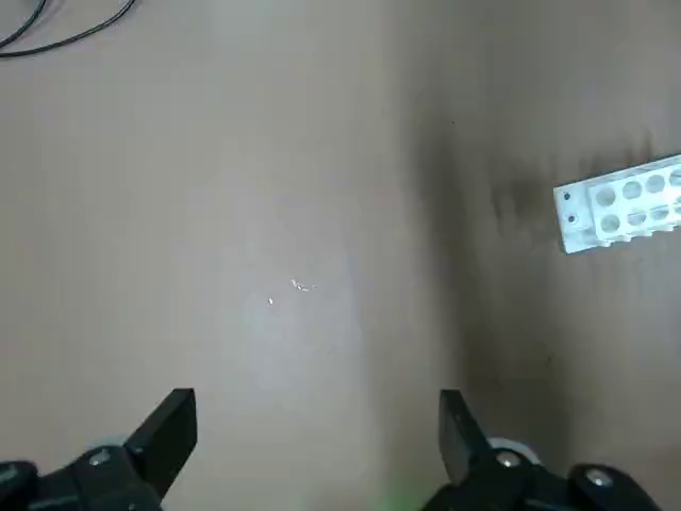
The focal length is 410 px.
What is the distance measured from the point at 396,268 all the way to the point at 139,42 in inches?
19.50

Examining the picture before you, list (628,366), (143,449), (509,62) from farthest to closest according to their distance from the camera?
(628,366)
(509,62)
(143,449)

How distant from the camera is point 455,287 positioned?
0.627m

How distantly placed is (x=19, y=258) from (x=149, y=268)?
0.679ft

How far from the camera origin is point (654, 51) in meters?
0.567

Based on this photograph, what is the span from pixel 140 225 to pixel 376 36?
0.442 m

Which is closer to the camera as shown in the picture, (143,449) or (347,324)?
(143,449)

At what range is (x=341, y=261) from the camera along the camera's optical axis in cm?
62.6

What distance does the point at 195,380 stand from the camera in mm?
663

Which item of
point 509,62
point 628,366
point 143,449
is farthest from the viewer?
point 628,366

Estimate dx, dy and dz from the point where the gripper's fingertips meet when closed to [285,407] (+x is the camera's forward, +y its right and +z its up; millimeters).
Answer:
(509, -83, -185)

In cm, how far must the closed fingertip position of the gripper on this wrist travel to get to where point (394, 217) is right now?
47.9

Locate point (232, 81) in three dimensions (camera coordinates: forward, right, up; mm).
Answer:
(590, -158, 259)

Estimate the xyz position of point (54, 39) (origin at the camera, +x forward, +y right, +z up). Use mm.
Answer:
(588, -413, 318)

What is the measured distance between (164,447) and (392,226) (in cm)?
52.2

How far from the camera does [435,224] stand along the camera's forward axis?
0.613 meters

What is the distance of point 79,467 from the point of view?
0.095 metres

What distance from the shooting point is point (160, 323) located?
65.0 centimetres

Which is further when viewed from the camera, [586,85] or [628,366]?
[628,366]

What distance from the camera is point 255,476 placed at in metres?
0.687

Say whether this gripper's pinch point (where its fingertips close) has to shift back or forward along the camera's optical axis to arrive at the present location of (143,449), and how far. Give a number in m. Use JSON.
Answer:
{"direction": "back", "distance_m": 0.046}

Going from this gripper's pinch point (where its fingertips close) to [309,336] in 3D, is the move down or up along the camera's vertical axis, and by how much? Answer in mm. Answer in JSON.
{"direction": "down", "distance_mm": 67}

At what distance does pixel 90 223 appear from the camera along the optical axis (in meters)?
0.627

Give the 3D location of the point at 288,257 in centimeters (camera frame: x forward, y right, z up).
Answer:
(62.7, -8.1, 0.6)

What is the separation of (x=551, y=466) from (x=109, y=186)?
826 mm

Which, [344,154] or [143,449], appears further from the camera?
[344,154]

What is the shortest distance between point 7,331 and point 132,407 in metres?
0.232
